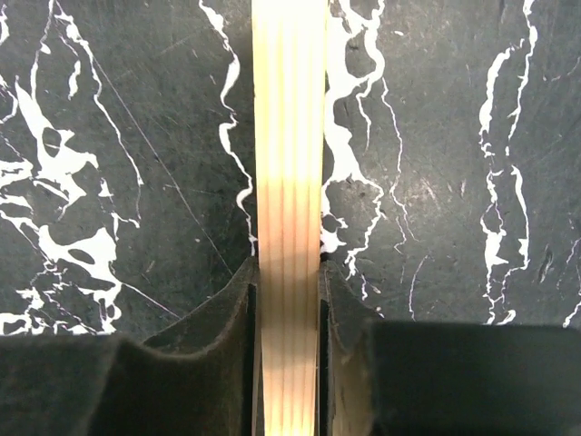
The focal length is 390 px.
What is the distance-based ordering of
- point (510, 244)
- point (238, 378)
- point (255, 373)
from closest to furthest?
point (238, 378) → point (255, 373) → point (510, 244)

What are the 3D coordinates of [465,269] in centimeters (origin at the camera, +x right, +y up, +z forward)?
(7.0, -2.1, 15.4)

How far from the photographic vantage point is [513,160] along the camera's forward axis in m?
0.14

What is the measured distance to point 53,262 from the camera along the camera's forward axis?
153 mm

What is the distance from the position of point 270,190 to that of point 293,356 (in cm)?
6.1

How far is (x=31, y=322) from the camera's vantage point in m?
0.16

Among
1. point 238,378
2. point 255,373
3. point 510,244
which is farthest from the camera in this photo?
point 510,244

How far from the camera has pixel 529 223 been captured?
14.7 cm

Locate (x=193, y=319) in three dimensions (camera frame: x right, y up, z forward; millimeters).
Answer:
(-22, -23, 89)

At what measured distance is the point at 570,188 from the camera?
0.466 feet

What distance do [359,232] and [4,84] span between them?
129 millimetres

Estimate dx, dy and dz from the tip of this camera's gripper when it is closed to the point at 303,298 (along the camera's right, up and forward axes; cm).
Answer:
(0.4, -0.8, -1.6)

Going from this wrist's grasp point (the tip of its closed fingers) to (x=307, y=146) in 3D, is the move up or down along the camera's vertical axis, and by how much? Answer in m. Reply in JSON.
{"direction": "up", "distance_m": 0.041}

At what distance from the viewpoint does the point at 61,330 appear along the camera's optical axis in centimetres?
16.3

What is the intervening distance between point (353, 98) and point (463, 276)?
8.4cm

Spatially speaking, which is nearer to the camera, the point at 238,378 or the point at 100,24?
the point at 238,378

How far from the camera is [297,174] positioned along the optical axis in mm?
121

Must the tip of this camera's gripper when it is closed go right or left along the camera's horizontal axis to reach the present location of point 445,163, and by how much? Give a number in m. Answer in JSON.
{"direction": "right", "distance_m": 0.055}

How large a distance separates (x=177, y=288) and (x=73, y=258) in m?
0.04

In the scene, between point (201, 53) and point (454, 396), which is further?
point (201, 53)

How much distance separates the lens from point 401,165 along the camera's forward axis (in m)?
0.14

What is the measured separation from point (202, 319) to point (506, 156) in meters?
0.12

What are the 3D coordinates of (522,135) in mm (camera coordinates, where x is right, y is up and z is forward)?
(83, 29, 135)

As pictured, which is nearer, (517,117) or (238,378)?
(238,378)

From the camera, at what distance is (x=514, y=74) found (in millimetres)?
128

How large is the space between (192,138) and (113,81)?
0.097ft

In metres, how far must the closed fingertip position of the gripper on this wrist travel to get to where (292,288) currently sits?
0.02
